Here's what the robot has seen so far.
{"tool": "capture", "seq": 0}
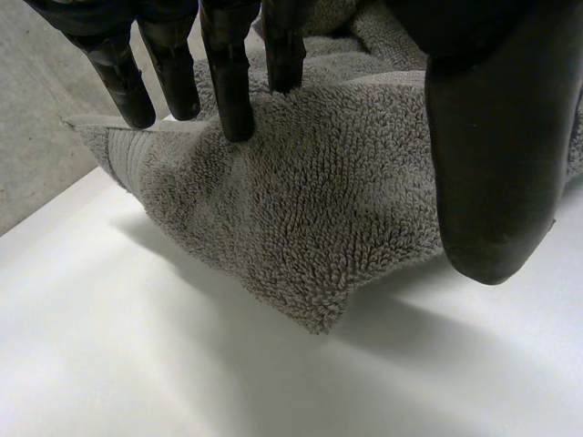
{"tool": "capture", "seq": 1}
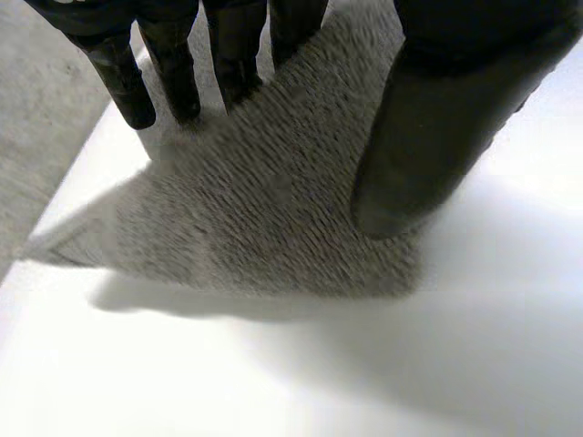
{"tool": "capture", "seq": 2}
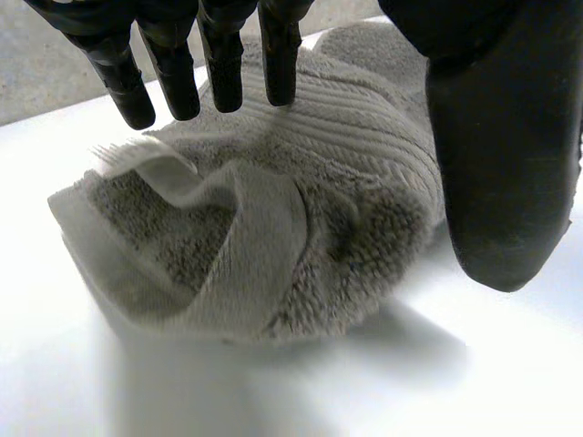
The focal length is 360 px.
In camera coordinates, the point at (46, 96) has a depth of 56 centimetres.
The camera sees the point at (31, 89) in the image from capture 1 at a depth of 55 centimetres.
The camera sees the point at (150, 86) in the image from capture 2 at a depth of 61 centimetres.
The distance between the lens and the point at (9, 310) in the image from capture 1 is 41 centimetres.
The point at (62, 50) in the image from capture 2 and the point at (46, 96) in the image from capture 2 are 7 centimetres apart.
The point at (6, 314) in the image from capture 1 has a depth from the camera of 40 centimetres.
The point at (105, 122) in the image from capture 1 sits 60 centimetres from the camera.
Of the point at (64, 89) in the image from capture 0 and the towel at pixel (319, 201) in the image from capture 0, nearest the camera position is the towel at pixel (319, 201) in the image from capture 0.
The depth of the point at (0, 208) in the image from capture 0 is 53 centimetres.
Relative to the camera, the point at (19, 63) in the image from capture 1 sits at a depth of 54 centimetres.
